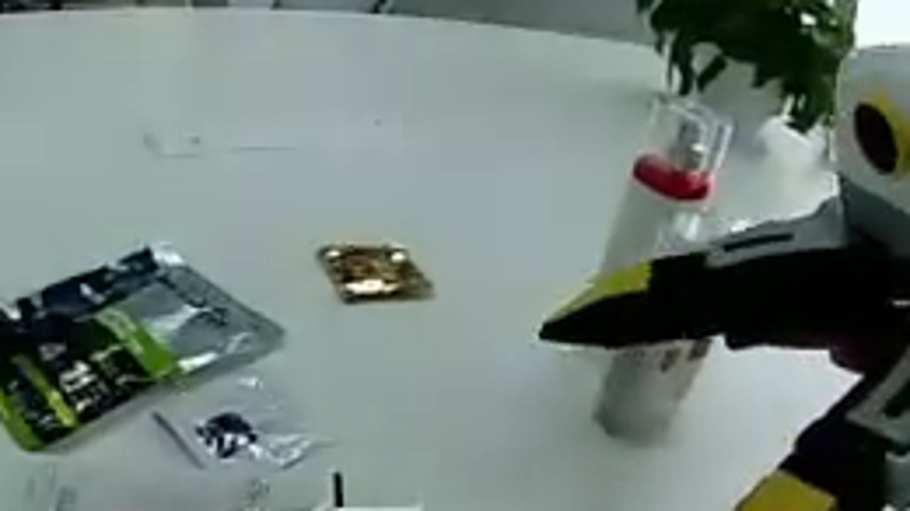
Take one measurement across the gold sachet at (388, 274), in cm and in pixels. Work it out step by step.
Actual span: about 6.6 cm
Opposite edges: (327, 274), (425, 274)
Span in the image = 425 - 327 = 98 px
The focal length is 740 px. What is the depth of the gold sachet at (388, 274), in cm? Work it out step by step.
Distance from the camera = focal length * actual span / span in the image = 740 * 6.6 / 98 = 49.8 cm
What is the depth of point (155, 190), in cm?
52.6
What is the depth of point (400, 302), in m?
0.46
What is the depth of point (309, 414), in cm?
35.6
